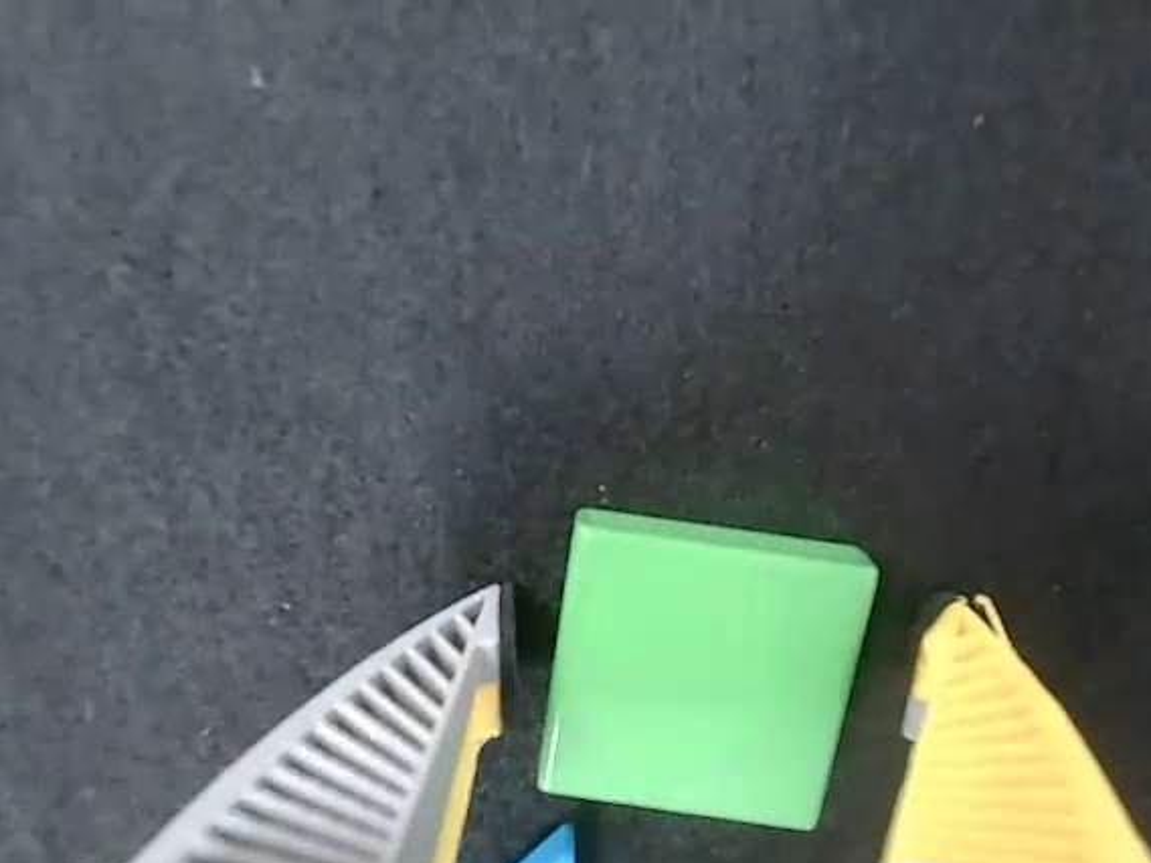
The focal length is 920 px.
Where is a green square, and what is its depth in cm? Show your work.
Location: (709, 641)
Endpoints: (558, 649), (848, 691)
Apparent size = √((848 - 558)² + (691 - 649)²) = 293 px
Actual size ≈ 3.8 cm
Distance from the camera = focal length · actual size / apparent size = 920 · 3.8 / 293 = 11.9 cm
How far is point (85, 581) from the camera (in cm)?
13.3
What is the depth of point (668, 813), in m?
0.14
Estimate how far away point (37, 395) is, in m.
0.13
